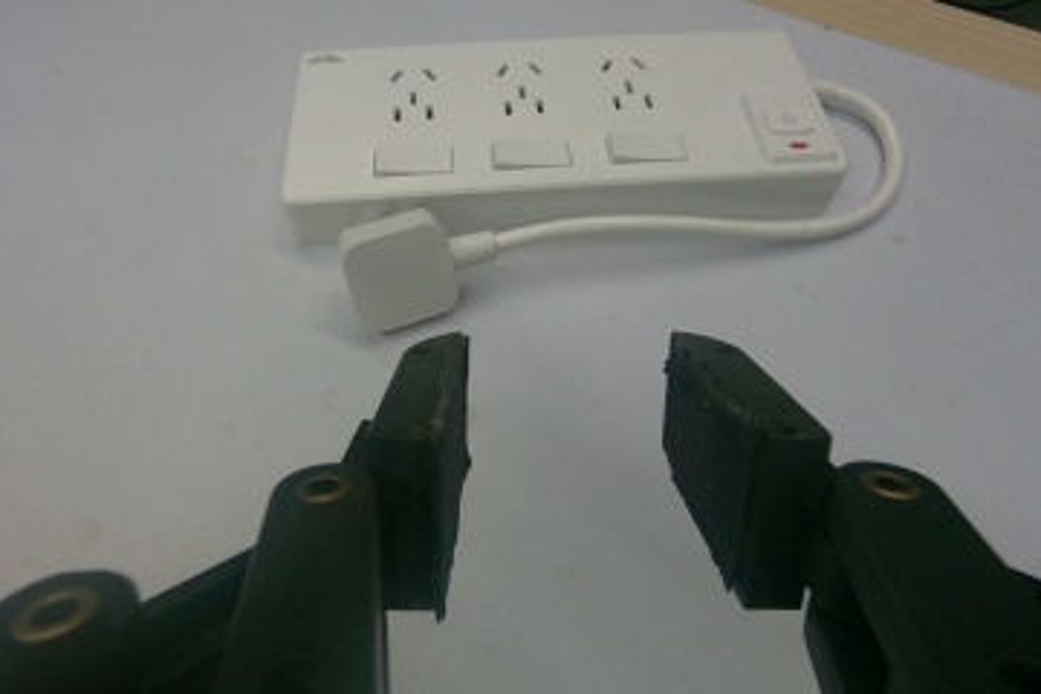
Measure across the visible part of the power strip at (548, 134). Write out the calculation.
Actual size: about 20.7 cm
Edges: (290, 148), (824, 120)
Size in pixels = sqrt((824 - 290)^2 + (148 - 120)^2) = 535 px
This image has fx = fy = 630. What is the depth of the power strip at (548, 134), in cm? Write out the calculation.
Depth = focal length * actual size / size in pixels = 630 * 20.7 / 535 = 24.4 cm
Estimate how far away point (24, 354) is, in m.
0.222
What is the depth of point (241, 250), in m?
0.245
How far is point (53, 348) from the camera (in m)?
0.223
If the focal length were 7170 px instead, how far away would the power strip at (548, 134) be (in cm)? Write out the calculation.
Depth = focal length * actual size / size in pixels = 7170 * 20.7 / 535 = 277.4 cm
